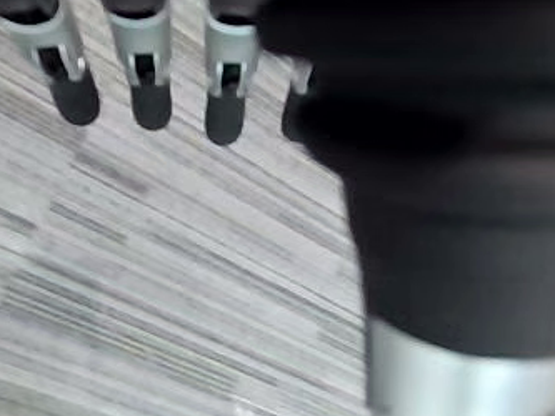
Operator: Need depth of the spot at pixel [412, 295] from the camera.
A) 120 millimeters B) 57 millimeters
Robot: A
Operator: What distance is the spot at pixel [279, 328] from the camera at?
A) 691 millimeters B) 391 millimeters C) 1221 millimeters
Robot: A
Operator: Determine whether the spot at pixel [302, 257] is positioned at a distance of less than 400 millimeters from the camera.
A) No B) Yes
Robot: A
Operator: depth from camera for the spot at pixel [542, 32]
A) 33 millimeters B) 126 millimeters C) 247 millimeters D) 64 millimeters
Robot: D
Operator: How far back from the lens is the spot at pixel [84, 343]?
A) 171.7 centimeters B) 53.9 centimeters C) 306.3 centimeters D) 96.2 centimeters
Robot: B
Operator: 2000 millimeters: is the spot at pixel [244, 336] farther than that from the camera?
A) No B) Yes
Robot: A
